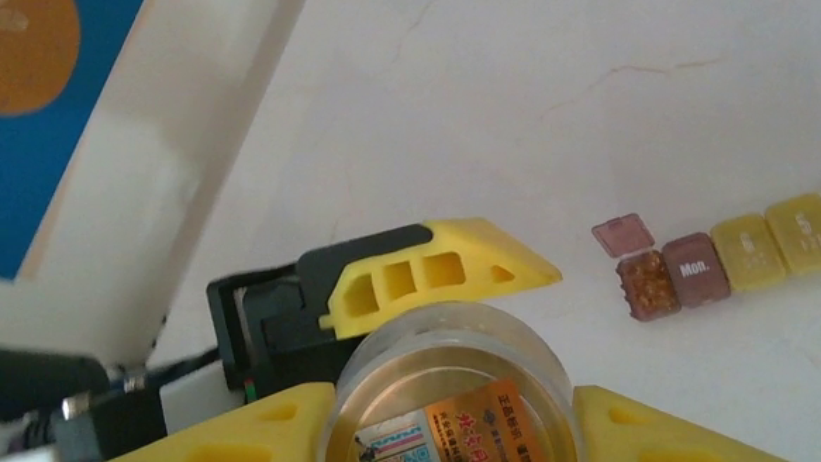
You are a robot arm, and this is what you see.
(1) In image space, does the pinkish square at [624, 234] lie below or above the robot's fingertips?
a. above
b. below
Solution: a.
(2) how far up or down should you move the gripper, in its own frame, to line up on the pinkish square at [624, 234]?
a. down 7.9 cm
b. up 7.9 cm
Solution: a.
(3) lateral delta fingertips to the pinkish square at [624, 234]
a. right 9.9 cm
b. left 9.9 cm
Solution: a.
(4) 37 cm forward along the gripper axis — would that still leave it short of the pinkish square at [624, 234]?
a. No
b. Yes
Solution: a.
